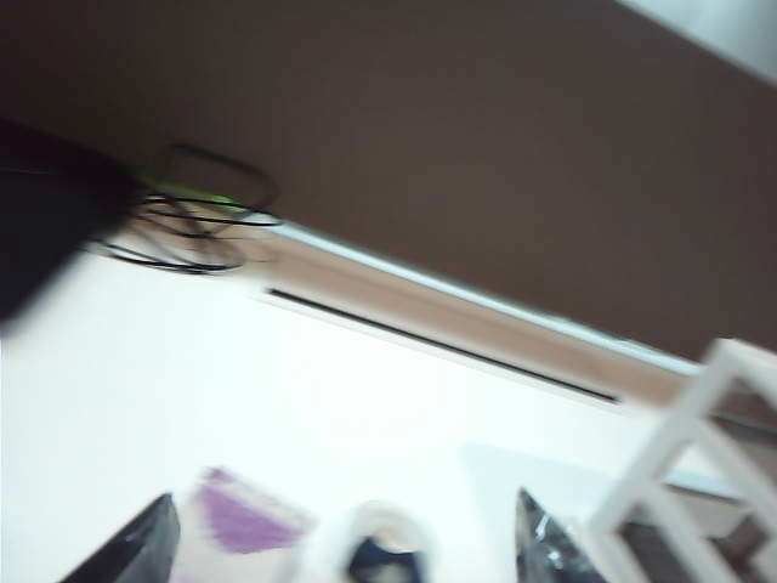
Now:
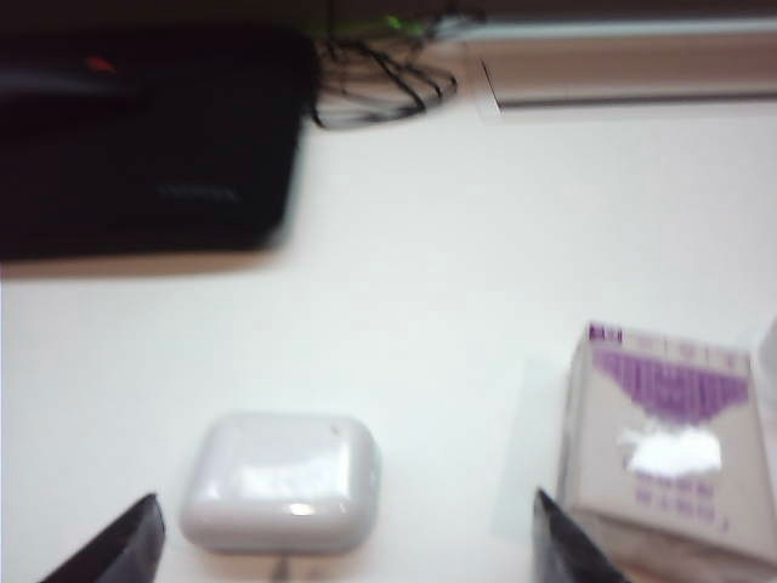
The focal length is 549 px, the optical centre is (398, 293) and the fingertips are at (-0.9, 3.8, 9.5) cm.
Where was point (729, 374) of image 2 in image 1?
[287, 526]
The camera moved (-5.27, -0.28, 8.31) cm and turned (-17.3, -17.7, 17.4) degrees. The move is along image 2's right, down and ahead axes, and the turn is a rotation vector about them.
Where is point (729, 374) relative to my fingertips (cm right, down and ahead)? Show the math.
Match in image 1: (287, 526)
Lens distortion: small
Corrected for the turn = (287, 526) rotated by (17.3, 17.7, -17.4) degrees = (504, 345)
Parallax in x = 504 - 729 = -225 px
Pixels from centre = 504 - 398 = 106 px
Depth = (focal length * move right - pixels from centre * move ahead) / parallax = (549 * (-5.27) - 106 * 8.31) / (-225) = (-2893.23 - 880.86) / (-225) = -3774.09 / (-225) = 16.8 cm
Right of the camera = (x - centre x) * depth / focal length = (729 - 398) * 16.8 / 549 = 10.1 cm
Down from the camera = (y - centre y) * depth / focal length = (374 - 293) * 16.8 / 549 = 2.5 cm
From the fingertips = (right, down, depth) - fingertips = (10.1, 2.5, 16.8) - (-0.9, 3.8, 9.5) = (11.0, -1.3, 7.3) cm
If I closed now, would that point be between the fingertips? no
